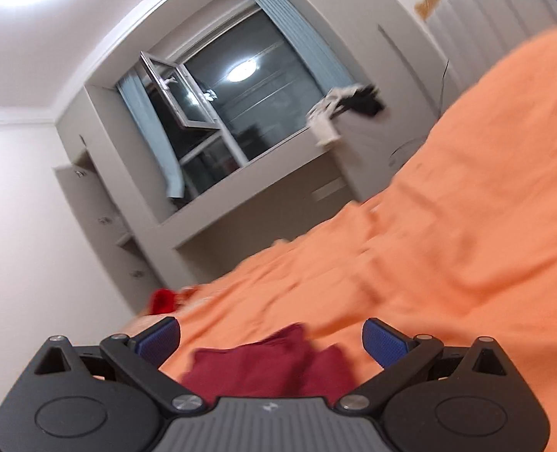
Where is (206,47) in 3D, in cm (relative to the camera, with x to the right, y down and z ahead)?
(-71.3, -185.2, 244.4)

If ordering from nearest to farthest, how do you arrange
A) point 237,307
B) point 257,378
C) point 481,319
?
point 481,319 < point 257,378 < point 237,307

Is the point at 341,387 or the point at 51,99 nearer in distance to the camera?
the point at 341,387

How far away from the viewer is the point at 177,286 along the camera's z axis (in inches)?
84.72

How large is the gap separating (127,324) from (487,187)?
235.5cm

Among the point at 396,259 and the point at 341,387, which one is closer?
the point at 341,387

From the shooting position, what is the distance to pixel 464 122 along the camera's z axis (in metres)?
0.35

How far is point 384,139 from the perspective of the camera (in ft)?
5.35

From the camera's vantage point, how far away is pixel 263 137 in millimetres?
2614

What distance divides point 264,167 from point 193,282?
1036mm

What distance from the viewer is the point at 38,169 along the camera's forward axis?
1.76 meters

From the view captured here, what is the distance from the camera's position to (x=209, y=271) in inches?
91.98

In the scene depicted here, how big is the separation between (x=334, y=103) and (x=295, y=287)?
5.043ft

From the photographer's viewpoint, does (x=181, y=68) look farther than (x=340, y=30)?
Yes

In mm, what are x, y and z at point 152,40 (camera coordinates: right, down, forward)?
(-1132, -1756, 2038)

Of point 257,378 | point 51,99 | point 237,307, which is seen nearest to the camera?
point 257,378

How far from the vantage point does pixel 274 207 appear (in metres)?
2.40

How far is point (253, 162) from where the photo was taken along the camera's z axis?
6.035 feet

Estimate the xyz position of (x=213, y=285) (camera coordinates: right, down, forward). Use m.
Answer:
(-0.319, 0.290, 1.353)

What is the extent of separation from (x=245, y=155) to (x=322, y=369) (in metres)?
2.51

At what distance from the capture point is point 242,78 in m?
2.53

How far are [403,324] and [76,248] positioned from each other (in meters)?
2.35

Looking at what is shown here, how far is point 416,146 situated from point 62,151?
9.652ft
